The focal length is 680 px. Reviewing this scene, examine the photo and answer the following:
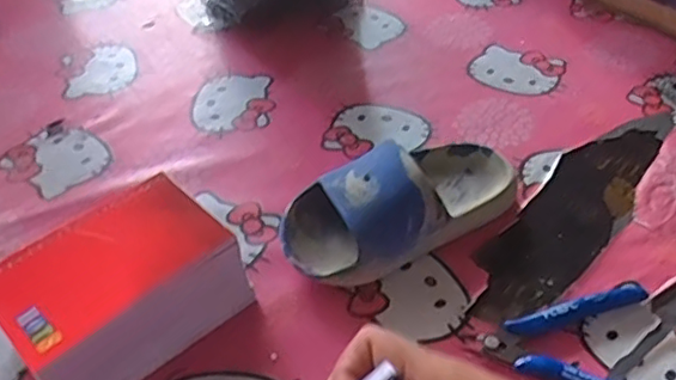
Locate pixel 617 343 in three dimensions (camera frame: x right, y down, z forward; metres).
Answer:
(0.171, 0.094, 0.417)

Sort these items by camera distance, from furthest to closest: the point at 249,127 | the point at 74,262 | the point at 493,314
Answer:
the point at 249,127 → the point at 493,314 → the point at 74,262

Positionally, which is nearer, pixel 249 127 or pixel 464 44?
pixel 249 127

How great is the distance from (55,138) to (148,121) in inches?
3.02

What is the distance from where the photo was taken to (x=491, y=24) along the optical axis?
2.203 ft

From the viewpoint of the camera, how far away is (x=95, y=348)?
366 millimetres

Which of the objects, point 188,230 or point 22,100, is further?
point 22,100

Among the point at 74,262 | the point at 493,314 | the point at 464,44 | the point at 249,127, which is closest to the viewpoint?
the point at 74,262

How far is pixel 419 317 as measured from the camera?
0.43 metres

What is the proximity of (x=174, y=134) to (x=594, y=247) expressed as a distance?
1.107 feet

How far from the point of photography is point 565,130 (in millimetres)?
560

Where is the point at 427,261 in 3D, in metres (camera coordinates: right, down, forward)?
(0.061, 0.049, 0.463)

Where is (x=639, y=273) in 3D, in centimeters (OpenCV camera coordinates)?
(20.2, 5.6, 45.6)

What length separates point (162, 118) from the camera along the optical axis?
57.8 cm

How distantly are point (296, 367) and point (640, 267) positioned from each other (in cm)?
24.1

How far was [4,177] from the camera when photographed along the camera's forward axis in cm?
52.7

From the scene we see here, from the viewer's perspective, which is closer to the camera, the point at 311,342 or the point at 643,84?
the point at 311,342

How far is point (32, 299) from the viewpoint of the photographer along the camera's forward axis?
1.218 feet

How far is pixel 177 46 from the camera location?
0.66 meters

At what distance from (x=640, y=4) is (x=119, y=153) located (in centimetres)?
51.0

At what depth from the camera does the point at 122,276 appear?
15.13 inches

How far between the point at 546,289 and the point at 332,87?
26.5 centimetres

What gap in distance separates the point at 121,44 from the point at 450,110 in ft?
1.07
